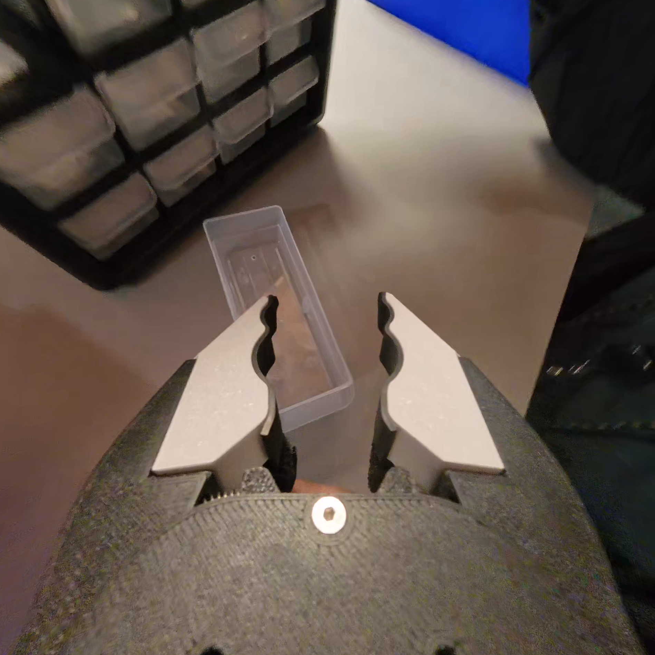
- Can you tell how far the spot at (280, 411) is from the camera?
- It's about 179 mm away.
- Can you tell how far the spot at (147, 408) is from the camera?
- It's about 76 mm away.
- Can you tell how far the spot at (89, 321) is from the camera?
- It's about 201 mm away.
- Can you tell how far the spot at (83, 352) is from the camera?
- It's about 194 mm away.
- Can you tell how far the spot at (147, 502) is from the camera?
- It's about 56 mm away.
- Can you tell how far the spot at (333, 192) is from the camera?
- It's about 268 mm away.
